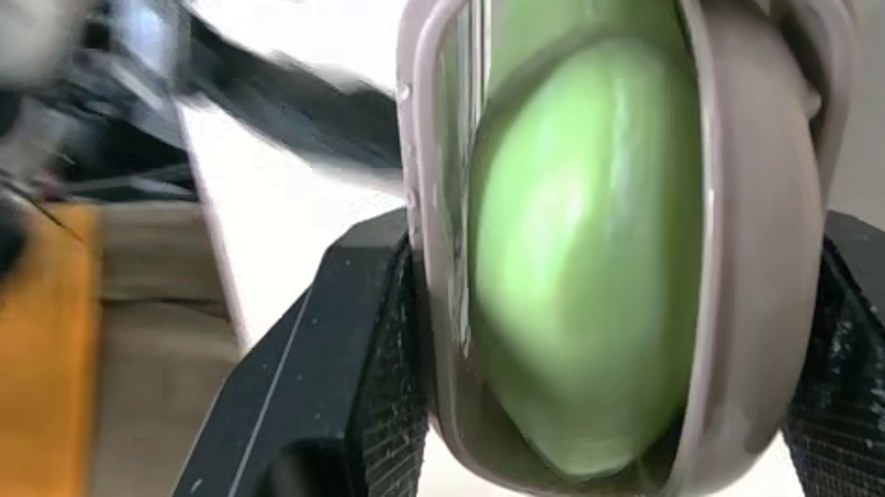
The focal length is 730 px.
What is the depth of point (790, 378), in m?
0.066
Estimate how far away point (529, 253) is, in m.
0.063
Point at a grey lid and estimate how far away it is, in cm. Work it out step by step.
Pixel: (764, 4)
Edges: (405, 150), (823, 220)
Apparent size = √((823 - 405)² + (220 - 150)²) = 424 px
Real size ≈ 3.9 cm
Depth = focal length · real size / apparent size = 730 · 3.9 / 424 = 6.7 cm
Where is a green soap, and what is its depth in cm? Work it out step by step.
Pixel: (585, 228)
Edges: (469, 217), (701, 217)
Apparent size = 701 - 469 = 232 px
Real size ≈ 2.1 cm
Depth = focal length · real size / apparent size = 730 · 2.1 / 232 = 6.6 cm
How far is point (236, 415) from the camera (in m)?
0.060
